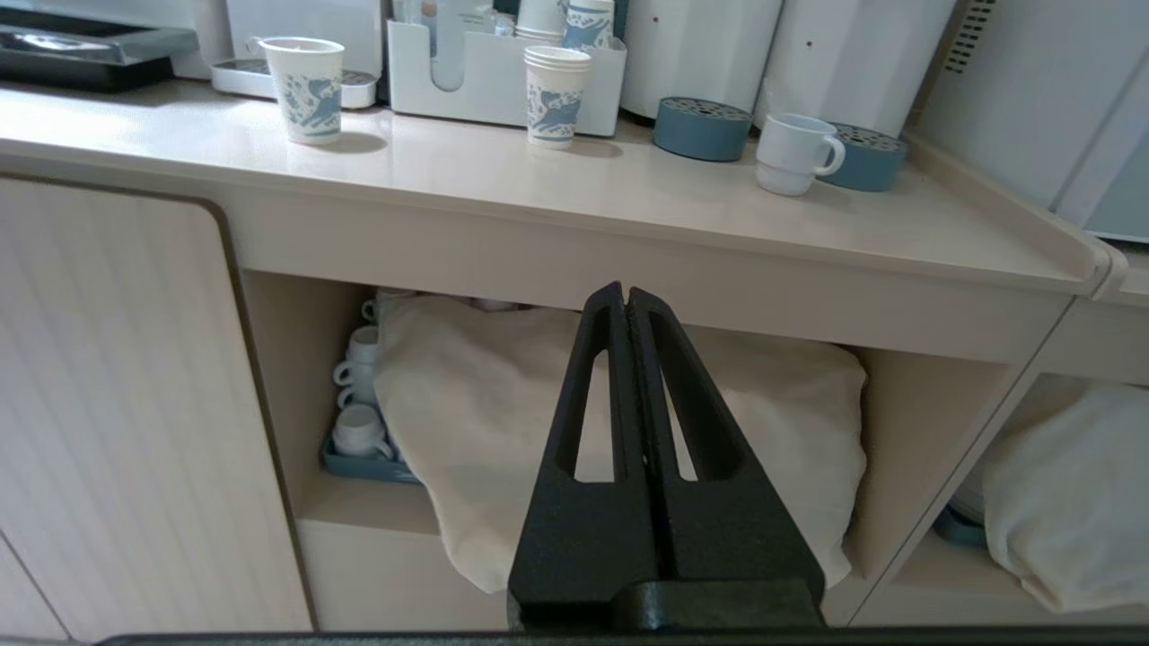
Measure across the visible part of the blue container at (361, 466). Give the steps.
Actual span ≈ 12.5 cm
Endpoints: (322, 451), (403, 482)
Span in pixels = √((403 - 322)² + (482 - 451)²) = 87 px
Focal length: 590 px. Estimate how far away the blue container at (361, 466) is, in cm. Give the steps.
Distance = focal length × actual span / span in pixels = 590 × 12.5 / 87 = 84.8 cm
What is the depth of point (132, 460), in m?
0.71
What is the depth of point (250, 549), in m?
0.80
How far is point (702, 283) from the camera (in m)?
0.56
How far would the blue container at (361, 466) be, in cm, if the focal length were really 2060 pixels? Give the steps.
Distance = focal length × actual span / span in pixels = 2060 × 12.5 / 87 = 296.0 cm
